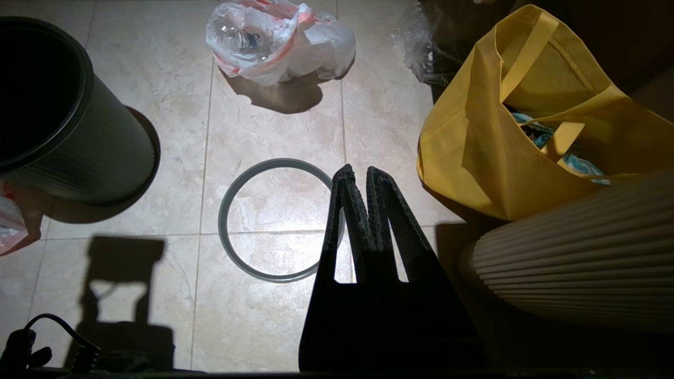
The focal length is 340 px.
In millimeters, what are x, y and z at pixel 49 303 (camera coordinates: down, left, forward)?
(214, 547, 643)

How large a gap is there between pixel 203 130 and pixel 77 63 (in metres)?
0.28

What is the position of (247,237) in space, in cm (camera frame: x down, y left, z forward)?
(9.3, 18.0, 68.7)

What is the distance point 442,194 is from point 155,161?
0.61 metres

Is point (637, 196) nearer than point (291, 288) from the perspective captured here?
Yes

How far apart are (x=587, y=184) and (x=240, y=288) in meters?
0.58

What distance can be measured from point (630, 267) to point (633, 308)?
6.4 cm

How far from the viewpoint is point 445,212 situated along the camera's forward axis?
2.367ft

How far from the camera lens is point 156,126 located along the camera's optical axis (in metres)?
0.76

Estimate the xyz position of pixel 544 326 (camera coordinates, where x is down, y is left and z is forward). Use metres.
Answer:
(0.268, -0.414, 0.666)

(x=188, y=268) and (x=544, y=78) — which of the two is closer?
(x=544, y=78)

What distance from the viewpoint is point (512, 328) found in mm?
662

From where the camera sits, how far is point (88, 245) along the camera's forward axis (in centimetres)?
67.5

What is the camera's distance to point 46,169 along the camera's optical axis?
482mm

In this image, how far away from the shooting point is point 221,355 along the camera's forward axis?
24.59 inches

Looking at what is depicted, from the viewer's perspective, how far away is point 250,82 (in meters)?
0.80

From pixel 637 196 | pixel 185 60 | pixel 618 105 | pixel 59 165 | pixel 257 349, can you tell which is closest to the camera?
pixel 637 196

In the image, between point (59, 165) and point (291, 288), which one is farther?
point (291, 288)

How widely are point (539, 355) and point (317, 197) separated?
1.757 feet

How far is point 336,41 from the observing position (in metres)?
0.72

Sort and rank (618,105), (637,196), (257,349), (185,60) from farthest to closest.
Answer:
(185,60) → (257,349) → (618,105) → (637,196)

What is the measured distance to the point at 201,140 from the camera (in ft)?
2.45

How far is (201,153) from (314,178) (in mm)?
252
